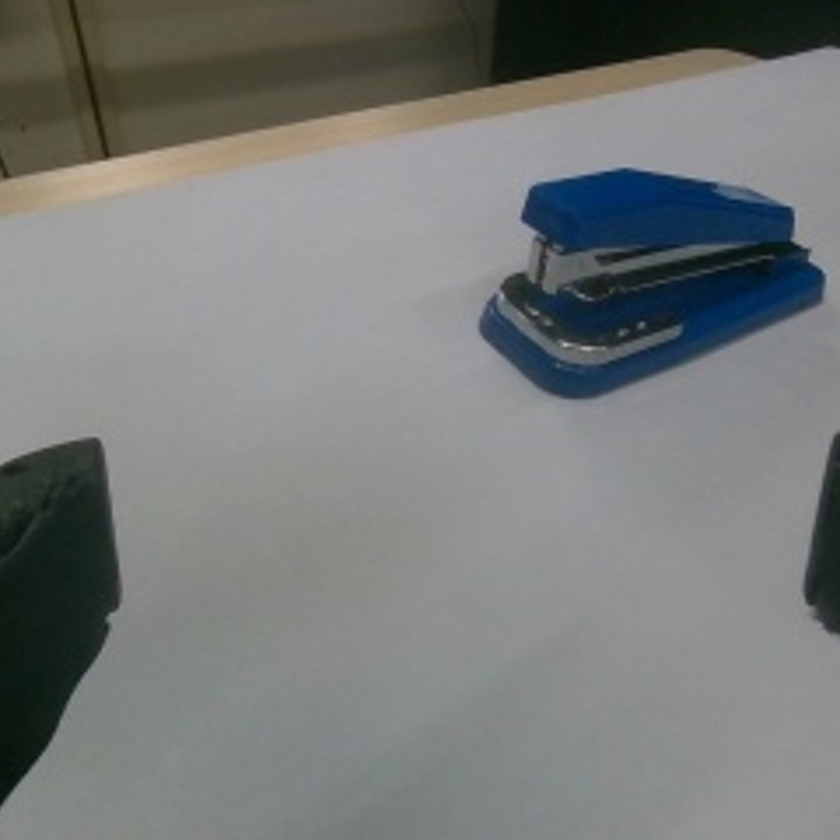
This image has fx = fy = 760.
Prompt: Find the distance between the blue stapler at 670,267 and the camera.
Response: 0.262 m

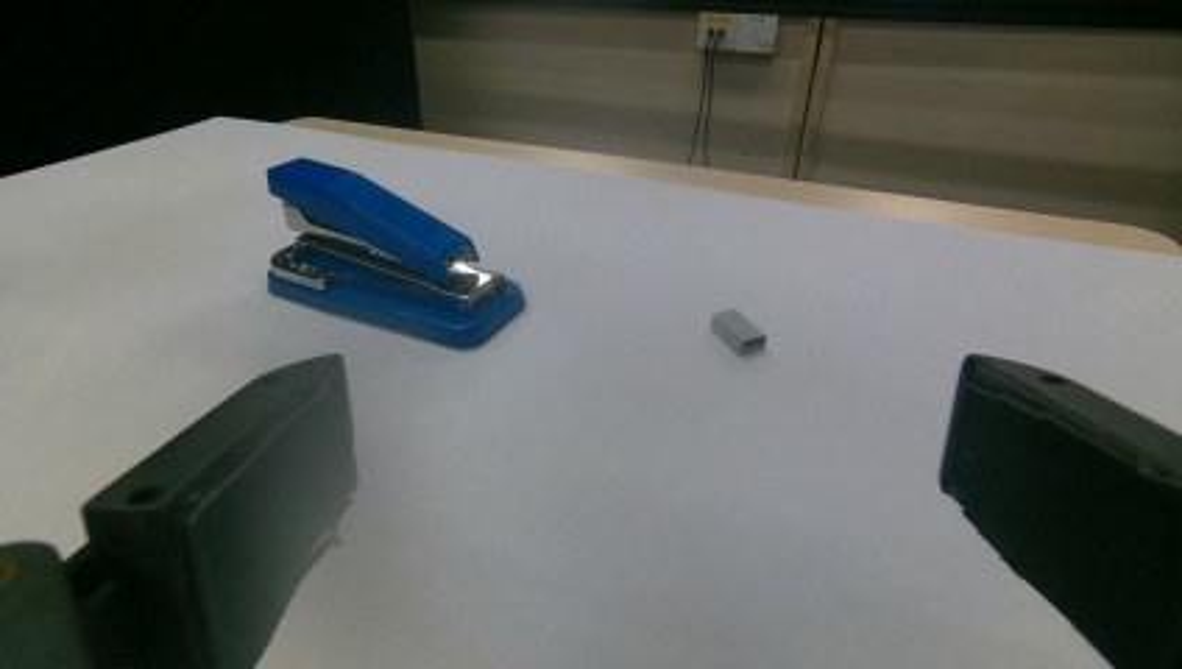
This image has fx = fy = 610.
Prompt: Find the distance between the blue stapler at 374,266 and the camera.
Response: 0.285 m

